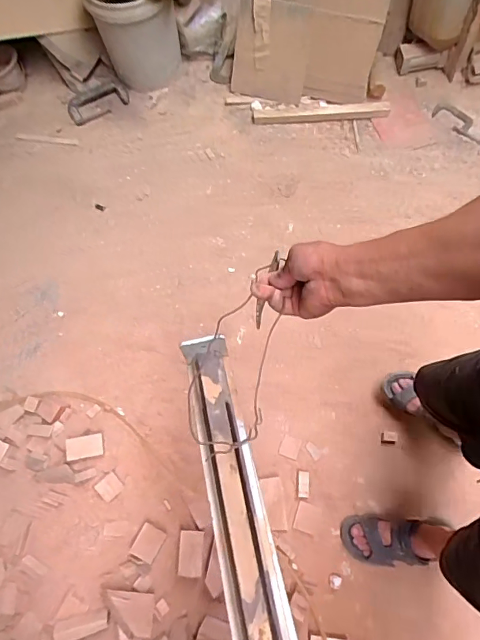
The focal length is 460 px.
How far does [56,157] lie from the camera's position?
1.63 metres

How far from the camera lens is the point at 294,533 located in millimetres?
1159

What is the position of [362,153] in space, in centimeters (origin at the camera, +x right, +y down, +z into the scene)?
(43.8, -59.7, 163.0)

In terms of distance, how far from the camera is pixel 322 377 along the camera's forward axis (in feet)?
4.49

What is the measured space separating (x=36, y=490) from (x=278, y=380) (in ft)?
2.32

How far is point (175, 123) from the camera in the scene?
5.327ft

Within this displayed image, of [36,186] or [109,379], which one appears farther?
[36,186]

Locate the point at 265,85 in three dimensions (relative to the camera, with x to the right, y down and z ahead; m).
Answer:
(0.092, -0.843, 1.639)

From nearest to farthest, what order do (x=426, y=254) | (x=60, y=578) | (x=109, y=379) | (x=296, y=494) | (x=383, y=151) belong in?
(x=426, y=254) < (x=60, y=578) < (x=296, y=494) < (x=109, y=379) < (x=383, y=151)

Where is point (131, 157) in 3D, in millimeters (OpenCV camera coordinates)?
(-386, -576, 1618)

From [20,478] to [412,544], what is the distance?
3.279ft

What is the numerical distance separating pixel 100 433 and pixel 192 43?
1.40 m

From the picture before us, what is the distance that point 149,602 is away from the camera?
100.3 centimetres

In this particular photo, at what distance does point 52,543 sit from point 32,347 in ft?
1.82

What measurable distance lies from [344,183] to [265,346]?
2.219ft

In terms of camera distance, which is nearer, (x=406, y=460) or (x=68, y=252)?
(x=406, y=460)

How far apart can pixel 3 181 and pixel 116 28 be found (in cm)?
63.4

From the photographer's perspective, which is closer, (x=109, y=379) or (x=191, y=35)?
(x=109, y=379)

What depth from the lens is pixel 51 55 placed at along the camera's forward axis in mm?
1605

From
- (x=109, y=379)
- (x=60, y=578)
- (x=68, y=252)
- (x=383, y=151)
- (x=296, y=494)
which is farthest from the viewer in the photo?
(x=383, y=151)

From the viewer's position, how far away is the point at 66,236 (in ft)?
4.90

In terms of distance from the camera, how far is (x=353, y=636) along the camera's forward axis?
1.06 meters

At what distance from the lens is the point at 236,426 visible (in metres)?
0.59
